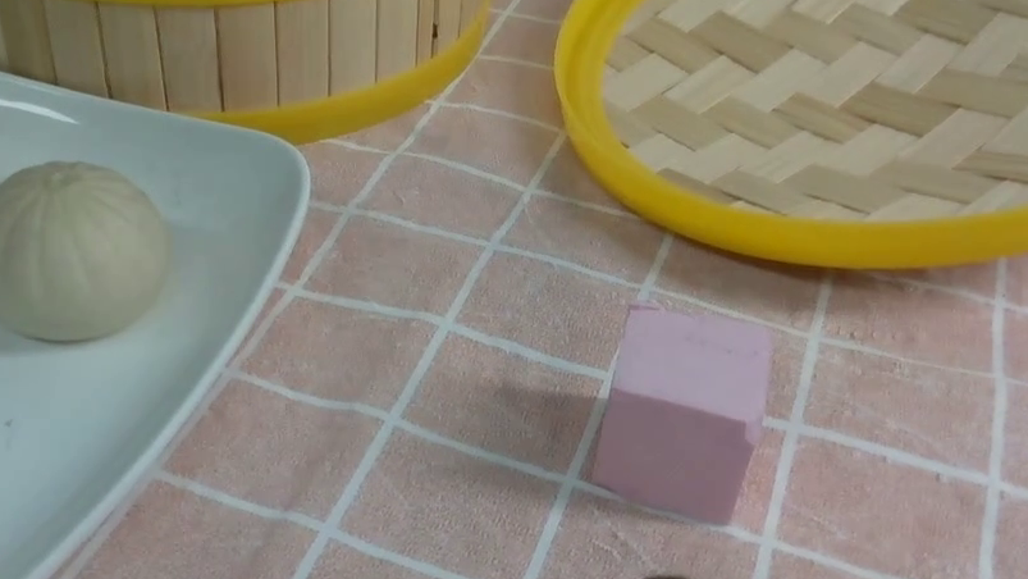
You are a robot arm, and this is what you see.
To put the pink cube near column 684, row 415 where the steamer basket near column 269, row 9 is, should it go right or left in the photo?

left

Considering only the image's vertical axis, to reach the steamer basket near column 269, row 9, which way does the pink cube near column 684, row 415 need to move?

up

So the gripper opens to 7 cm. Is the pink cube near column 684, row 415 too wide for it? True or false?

false

